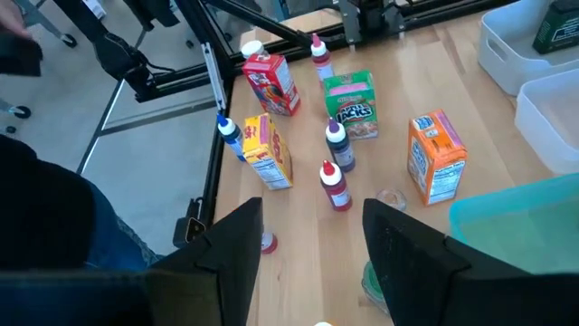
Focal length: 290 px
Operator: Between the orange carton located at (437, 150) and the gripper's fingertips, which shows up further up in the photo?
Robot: The orange carton located at (437, 150).
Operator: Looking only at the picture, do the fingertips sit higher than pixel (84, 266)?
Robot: Yes.
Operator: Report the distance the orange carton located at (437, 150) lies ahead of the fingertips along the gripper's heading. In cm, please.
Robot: ~22.0 cm.
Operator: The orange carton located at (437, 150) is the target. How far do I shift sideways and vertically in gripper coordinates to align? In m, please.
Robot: 0.159 m right; 0.050 m down.
